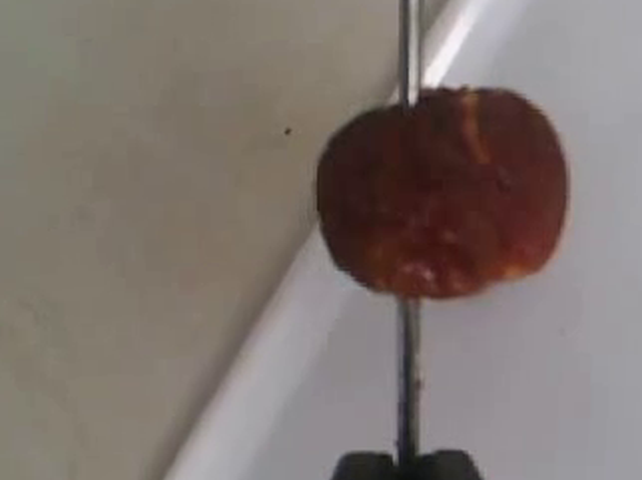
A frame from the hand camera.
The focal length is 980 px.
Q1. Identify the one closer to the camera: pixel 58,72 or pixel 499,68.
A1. pixel 499,68

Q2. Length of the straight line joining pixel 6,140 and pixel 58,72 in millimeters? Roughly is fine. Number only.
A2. 39

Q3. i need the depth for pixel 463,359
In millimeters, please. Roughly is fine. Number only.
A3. 242

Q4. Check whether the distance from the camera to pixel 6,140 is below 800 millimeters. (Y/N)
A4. Y

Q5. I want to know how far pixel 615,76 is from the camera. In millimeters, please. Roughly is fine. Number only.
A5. 236

